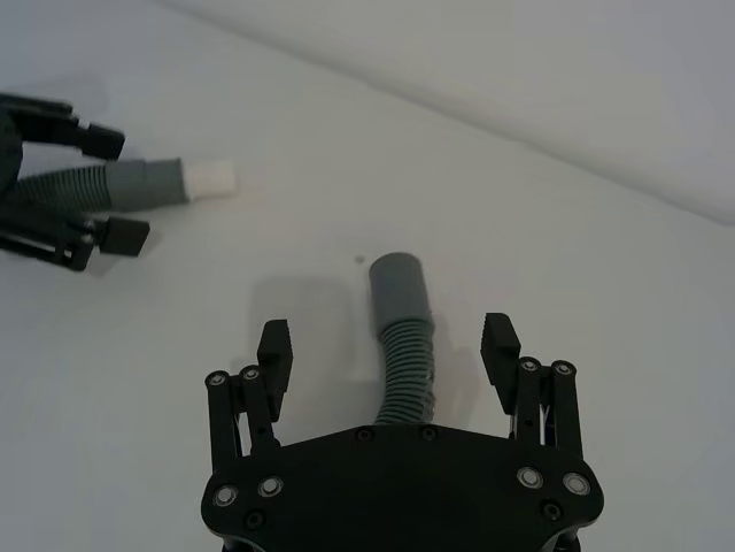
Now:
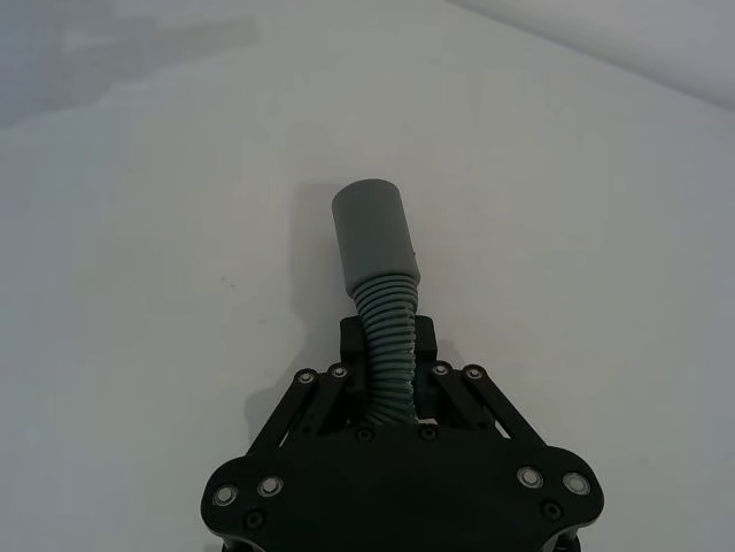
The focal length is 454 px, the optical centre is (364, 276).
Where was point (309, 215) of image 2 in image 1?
[337, 280]
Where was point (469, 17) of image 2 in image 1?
[453, 140]
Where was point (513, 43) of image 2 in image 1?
[487, 160]
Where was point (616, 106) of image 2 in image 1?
[563, 208]
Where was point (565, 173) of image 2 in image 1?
[530, 254]
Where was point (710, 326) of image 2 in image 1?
[642, 368]
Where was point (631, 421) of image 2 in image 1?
[591, 441]
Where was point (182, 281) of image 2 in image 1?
[233, 328]
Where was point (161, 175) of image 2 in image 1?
[215, 245]
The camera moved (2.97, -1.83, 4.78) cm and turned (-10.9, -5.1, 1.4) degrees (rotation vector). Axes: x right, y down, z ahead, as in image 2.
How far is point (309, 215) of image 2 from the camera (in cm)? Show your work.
In image 1: (337, 280)
Lens distortion: small
With the camera's turn undone = (337, 280) rotated by (10.9, 5.1, -1.4) degrees = (376, 193)
Disparity in x = 376 - 309 = 67 px
Pixels from centre = 376 - 364 = 12 px
Depth = (focal length × move right - pixels from centre × move ahead) / disparity = (454 × 2.97 - 12 × 4.78) / 67 = (1348.38 - 57.36) / 67 = 1291.02 / 67 = 19.3 cm
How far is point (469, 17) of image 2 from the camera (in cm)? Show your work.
In image 1: (453, 140)
Lens distortion: small
With the camera's turn undone = (453, 140) rotated by (10.9, 5.1, -1.4) degrees = (500, 31)
Disparity in x = 500 - 469 = 31 px
Pixels from centre = 500 - 364 = 136 px
Depth = (focal length × move right - pixels from centre × move ahead) / disparity = (454 × 2.97 - 136 × 4.78) / 31 = (1348.38 - 650.08) / 31 = 698.3 / 31 = 22.5 cm
